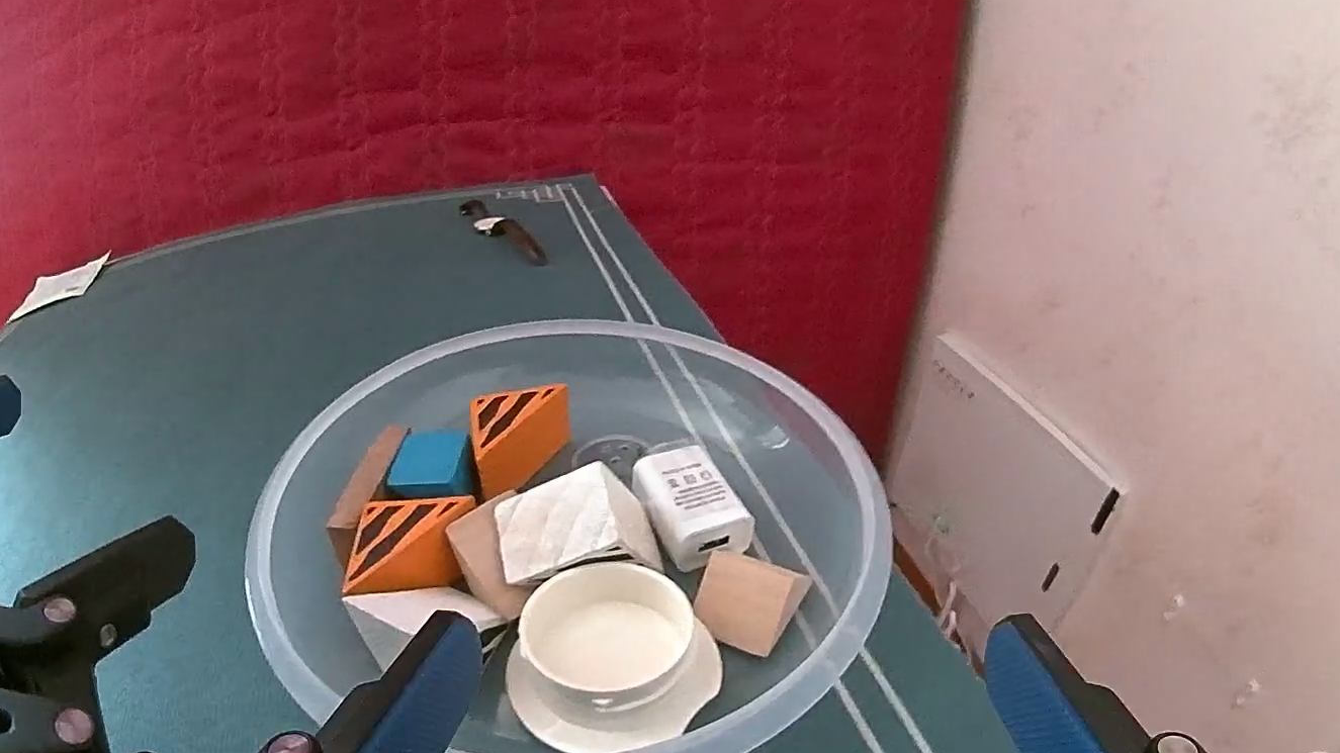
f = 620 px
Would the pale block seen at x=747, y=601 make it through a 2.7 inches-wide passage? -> yes
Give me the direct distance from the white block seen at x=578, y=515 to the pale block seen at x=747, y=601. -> about 2.4 inches
